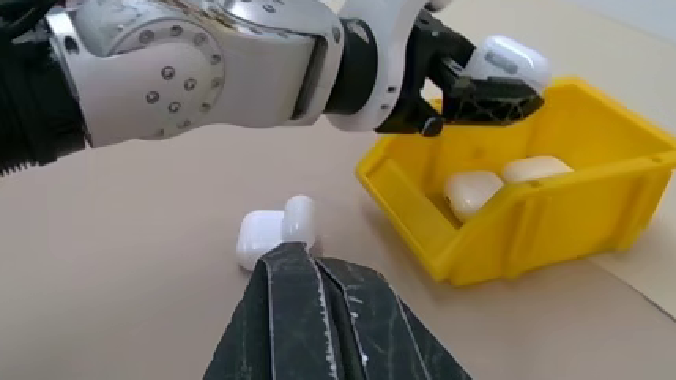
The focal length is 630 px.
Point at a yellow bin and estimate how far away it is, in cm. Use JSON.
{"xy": [591, 210], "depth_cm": 36.3}
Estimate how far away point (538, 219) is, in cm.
35.3
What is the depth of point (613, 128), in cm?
39.6
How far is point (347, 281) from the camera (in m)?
0.079
